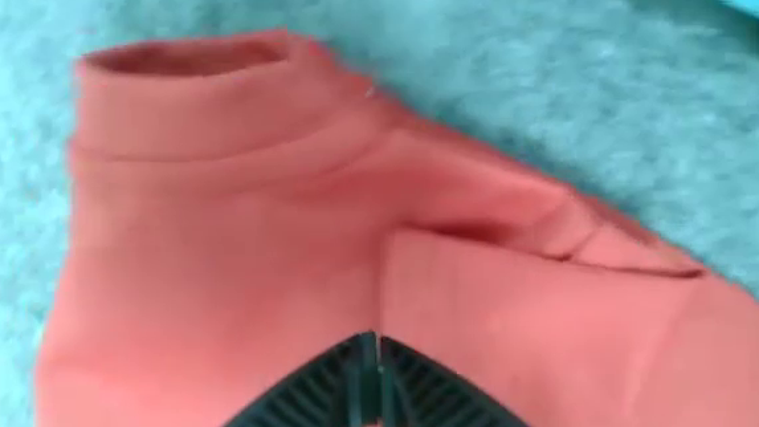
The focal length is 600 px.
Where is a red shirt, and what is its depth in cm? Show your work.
Position in the image: (229, 219)
Edge pixels: (57, 293), (755, 301)
Apparent span = sqrt((755 - 57)^2 + (301 - 293)^2) = 698 px
True span: about 16.6 cm
Distance = focal length * true span / apparent span = 600 * 16.6 / 698 = 14.3 cm
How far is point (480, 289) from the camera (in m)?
0.140
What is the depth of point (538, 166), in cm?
15.2
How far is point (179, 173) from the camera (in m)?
0.127
